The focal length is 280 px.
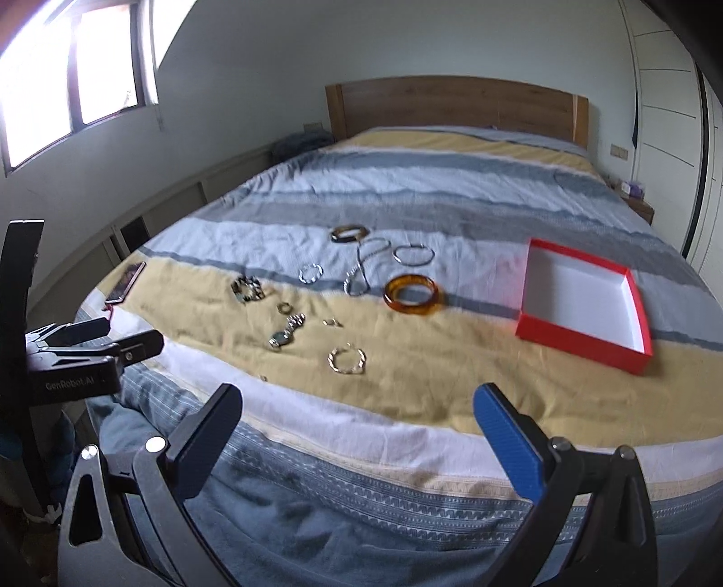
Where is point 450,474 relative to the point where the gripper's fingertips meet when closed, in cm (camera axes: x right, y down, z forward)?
(7.6, 10.4, 5.9)

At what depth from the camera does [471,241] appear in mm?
472

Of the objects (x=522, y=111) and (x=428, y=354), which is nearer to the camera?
(x=428, y=354)

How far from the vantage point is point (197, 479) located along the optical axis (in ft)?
0.210

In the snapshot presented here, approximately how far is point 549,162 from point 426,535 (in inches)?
61.16

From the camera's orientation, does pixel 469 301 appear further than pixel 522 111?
No

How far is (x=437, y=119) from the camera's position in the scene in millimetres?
1483

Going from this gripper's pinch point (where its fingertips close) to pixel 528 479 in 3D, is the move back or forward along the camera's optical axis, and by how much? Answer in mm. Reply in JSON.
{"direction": "back", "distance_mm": 71}

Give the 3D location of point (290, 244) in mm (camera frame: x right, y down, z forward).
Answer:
(-136, -122, 545)

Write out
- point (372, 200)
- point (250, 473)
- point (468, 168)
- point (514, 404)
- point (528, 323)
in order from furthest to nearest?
point (468, 168) > point (372, 200) > point (528, 323) > point (514, 404) > point (250, 473)

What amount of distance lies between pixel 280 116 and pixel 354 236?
1986 mm

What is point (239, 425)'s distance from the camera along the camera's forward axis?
231 millimetres

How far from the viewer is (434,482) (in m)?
0.185

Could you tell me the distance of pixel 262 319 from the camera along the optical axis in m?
0.376

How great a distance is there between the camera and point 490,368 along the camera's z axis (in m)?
0.260

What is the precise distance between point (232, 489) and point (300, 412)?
0.106m

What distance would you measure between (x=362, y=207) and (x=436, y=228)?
0.715 ft

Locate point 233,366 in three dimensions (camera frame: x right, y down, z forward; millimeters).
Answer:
(-155, 78, 318)

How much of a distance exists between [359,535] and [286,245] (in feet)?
1.661

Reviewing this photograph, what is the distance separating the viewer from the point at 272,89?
1.608 meters

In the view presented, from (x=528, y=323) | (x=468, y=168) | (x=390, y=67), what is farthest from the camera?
(x=390, y=67)

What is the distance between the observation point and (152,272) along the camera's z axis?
525 mm

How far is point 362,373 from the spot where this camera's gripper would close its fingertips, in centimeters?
16.1

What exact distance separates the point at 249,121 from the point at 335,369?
1997 mm

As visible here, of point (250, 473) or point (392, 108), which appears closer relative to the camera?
point (250, 473)

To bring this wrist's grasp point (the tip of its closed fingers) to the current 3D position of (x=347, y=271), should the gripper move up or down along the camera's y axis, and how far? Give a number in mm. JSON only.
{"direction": "up", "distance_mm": 89}

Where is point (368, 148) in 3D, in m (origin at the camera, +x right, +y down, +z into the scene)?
(0.061, -0.848, 1.341)
